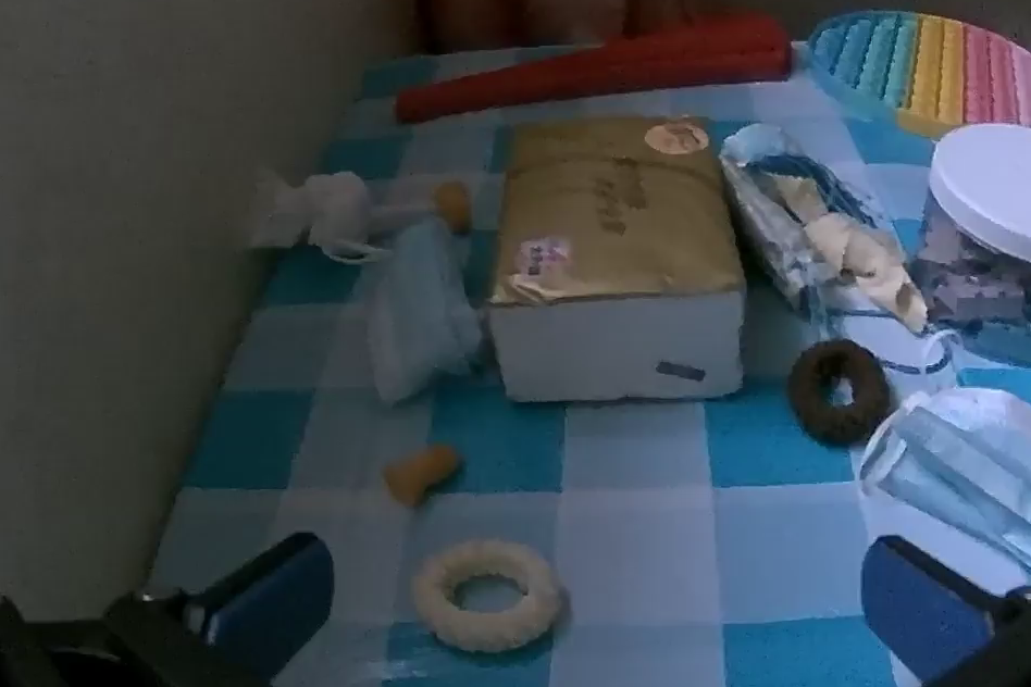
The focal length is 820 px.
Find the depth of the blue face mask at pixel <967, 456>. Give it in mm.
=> Estimated at 252 millimetres.
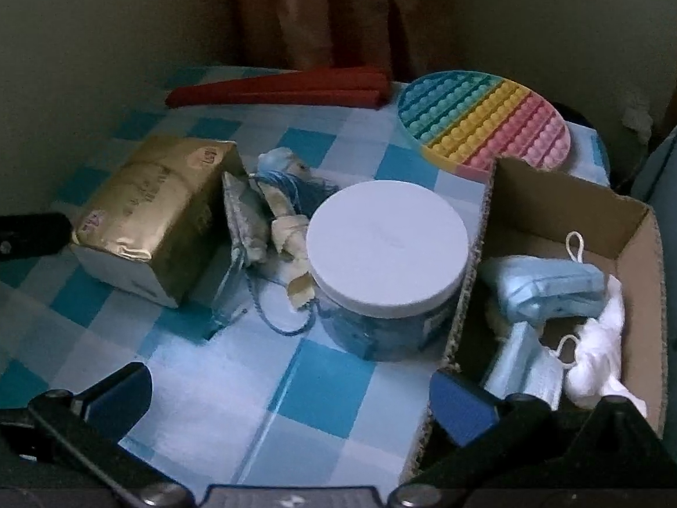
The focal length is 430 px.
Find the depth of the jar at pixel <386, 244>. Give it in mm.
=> Estimated at 241 millimetres.
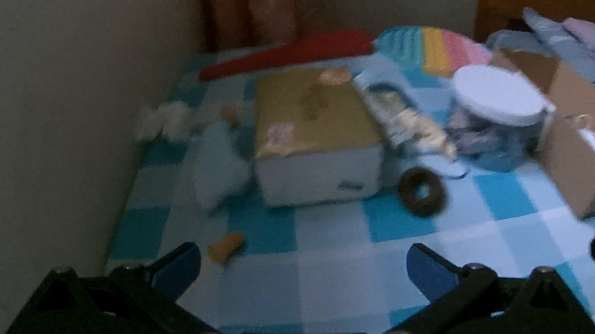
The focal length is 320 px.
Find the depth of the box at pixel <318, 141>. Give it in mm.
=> Estimated at 226 millimetres.
